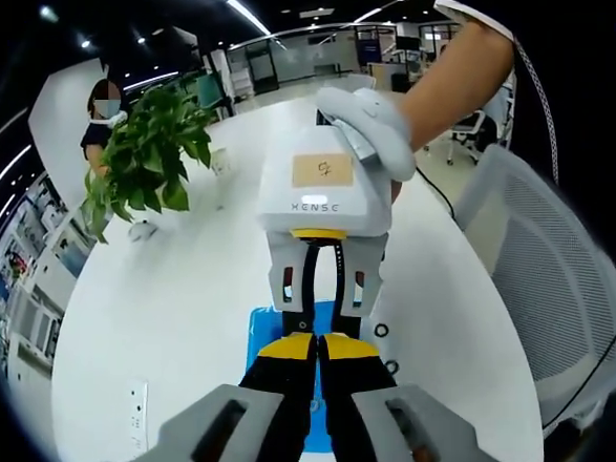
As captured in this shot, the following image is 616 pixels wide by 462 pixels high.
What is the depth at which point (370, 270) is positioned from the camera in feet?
0.486

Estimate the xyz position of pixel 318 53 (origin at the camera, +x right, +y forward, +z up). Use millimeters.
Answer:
(235, 4652, 4903)

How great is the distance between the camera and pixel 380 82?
150.77 inches

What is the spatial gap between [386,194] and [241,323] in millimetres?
277

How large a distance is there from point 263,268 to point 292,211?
0.285m

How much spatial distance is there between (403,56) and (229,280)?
5.536 metres

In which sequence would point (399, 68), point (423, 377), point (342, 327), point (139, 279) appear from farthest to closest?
point (399, 68), point (139, 279), point (423, 377), point (342, 327)

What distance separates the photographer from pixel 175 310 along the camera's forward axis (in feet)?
1.089

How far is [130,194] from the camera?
0.335m

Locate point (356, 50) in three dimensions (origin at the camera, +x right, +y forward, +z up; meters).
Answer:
(1.266, 4.497, 4.963)

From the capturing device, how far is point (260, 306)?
0.313 meters

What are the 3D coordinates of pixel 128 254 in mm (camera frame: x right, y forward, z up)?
(-527, 490, -66)

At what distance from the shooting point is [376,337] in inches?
9.65

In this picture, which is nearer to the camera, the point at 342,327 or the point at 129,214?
the point at 342,327

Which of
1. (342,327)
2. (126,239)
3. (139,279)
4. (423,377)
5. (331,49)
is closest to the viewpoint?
(342,327)

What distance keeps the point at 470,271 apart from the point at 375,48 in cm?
604.5

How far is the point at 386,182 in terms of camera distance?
0.116 metres

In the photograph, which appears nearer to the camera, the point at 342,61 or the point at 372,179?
the point at 372,179

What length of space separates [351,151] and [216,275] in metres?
0.352

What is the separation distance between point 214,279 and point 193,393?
0.667ft

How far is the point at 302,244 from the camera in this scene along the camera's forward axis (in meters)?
0.157

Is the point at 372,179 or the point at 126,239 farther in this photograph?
the point at 126,239

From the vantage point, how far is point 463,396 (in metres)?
0.155
